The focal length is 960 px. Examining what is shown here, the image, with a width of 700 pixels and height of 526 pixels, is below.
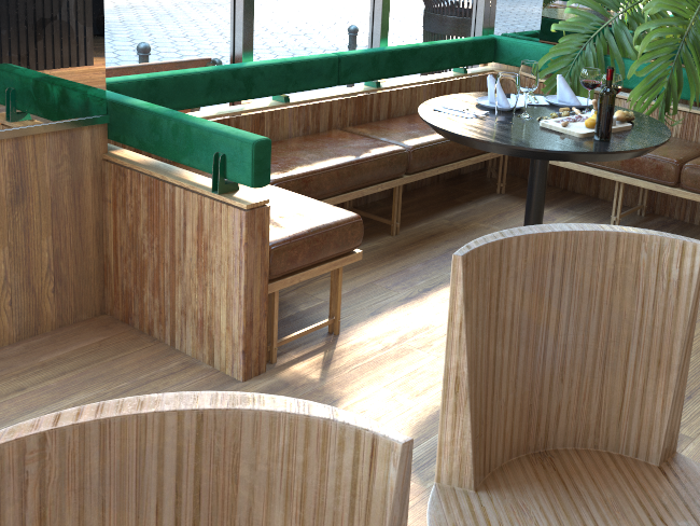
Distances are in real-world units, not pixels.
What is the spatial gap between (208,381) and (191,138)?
82cm

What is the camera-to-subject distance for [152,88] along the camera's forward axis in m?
4.01

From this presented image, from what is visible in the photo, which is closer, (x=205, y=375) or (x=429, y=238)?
(x=205, y=375)

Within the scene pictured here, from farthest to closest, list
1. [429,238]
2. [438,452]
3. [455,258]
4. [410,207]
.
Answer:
[410,207] → [429,238] → [438,452] → [455,258]

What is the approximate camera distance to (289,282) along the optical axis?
3.44 m

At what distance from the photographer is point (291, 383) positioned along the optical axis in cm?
340

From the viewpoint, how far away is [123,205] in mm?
3632

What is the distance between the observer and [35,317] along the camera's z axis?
3.66 m

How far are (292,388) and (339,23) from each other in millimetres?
2322

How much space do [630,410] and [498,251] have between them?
399 mm

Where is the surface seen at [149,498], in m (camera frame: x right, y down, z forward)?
(-0.20, 0.24, 1.06)

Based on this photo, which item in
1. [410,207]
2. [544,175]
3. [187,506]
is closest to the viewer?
[187,506]

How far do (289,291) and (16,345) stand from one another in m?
1.05

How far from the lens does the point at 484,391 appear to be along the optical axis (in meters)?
1.59

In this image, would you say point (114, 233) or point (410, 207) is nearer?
point (114, 233)

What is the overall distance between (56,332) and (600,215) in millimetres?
2914

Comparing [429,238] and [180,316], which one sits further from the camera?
[429,238]

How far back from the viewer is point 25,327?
365 centimetres

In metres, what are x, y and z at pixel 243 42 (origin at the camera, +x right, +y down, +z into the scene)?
(-0.49, -1.02, 4.47)

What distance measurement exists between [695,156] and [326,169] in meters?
1.95

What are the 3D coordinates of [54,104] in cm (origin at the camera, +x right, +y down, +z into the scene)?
(-102, -56, 345)

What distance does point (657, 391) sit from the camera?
1.64 metres

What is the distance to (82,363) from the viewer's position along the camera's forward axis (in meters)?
3.50
